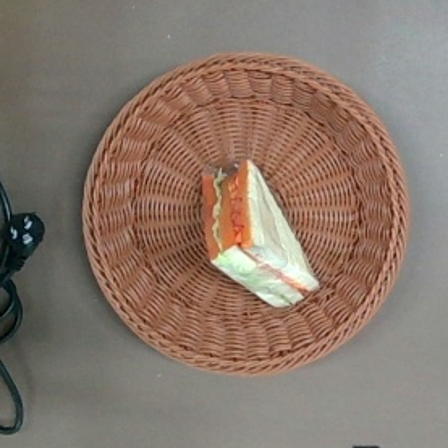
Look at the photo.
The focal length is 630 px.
**Which half of the picture (right or left) would you mask so that the part of the basket at (141, 152) disappears?**
left

**A case fits the sandwich snugly. Would there be room to spare if the basket at (141, 152) were put in it instead?**
no

**Would it be a mistake to say the sandwich is smaller than the basket at (141, 152)?**
no

